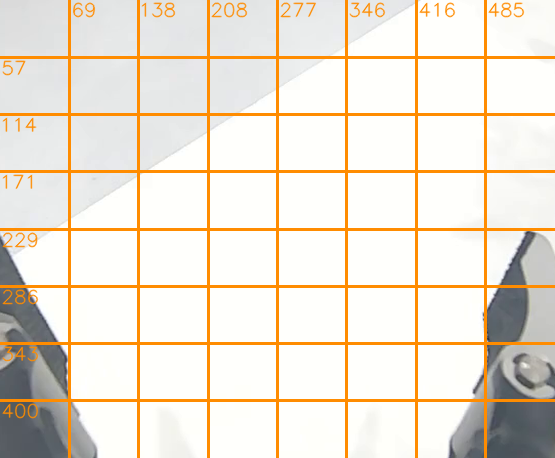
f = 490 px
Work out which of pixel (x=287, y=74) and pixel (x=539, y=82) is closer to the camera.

Pixel (x=539, y=82)

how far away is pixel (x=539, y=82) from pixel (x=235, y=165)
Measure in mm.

324 mm

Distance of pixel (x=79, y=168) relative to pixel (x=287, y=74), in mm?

599 mm

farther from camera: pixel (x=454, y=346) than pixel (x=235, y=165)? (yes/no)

No

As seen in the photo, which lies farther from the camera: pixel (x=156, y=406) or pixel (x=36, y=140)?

Pixel (x=36, y=140)

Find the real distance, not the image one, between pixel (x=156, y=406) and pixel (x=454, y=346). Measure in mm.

200 mm

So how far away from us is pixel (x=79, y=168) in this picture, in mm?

1127 mm

